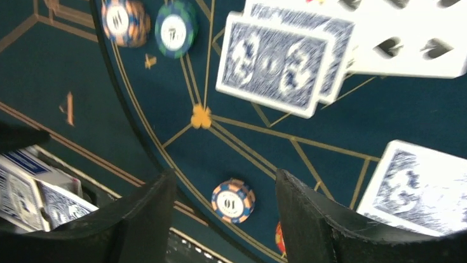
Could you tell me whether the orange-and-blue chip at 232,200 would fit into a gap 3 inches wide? Yep.
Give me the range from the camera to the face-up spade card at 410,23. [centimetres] About 17.4 centimetres from the camera.
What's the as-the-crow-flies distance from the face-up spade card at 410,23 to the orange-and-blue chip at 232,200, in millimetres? 191 millimetres or so.
